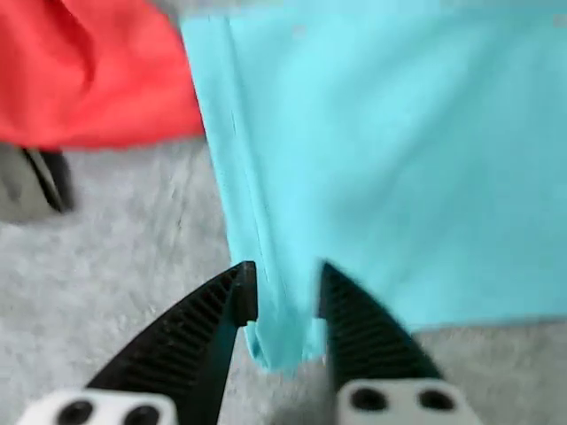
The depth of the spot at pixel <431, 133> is 0.18m.
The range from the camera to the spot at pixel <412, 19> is 0.17m.
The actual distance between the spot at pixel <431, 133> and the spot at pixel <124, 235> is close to 0.15m.
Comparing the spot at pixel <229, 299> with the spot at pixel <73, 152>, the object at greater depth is the spot at pixel <73, 152>.
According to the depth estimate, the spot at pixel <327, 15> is 0.17m from the camera.
